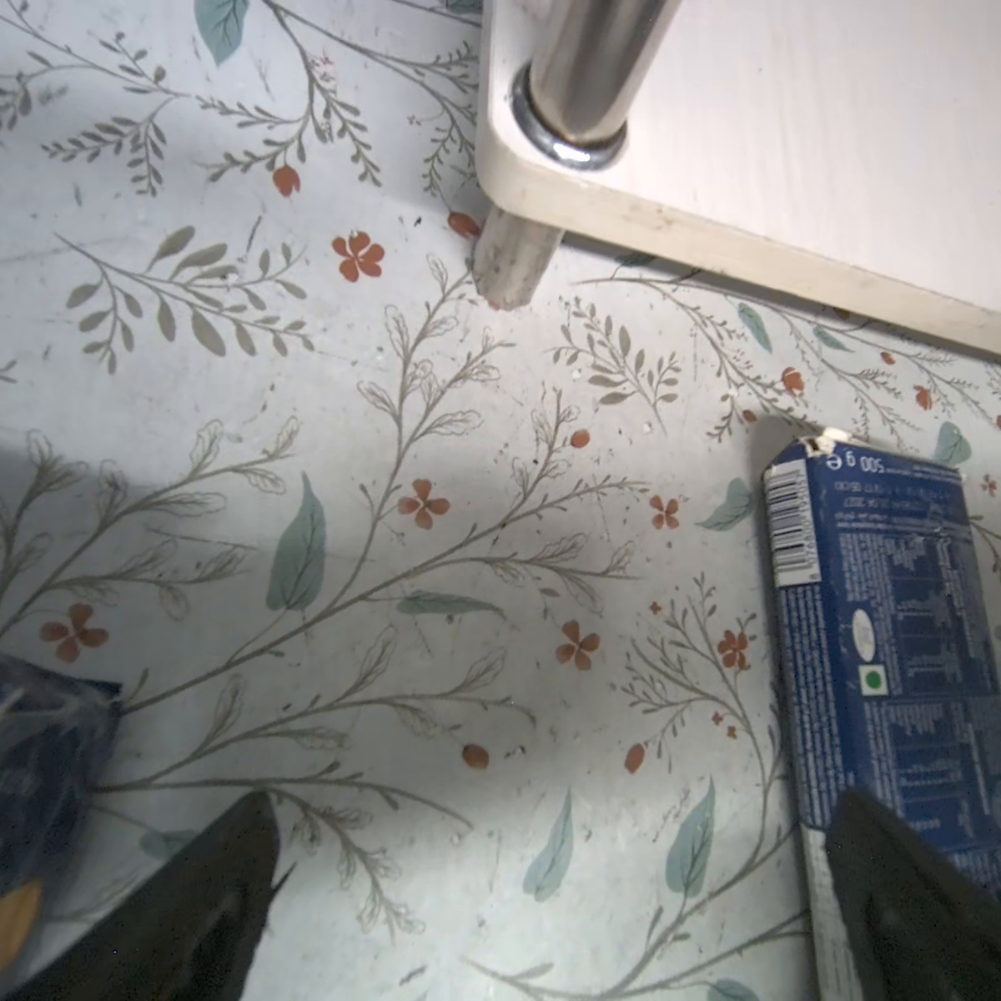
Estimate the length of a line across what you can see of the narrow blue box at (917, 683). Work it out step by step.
Real span ≈ 7.3 cm
Edges: (786, 706), (995, 670)
Span in pixels = √((995 − 786)² + (706 − 670)²) = 212 px
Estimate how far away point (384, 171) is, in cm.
19.2
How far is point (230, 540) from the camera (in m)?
0.148
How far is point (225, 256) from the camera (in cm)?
16.6
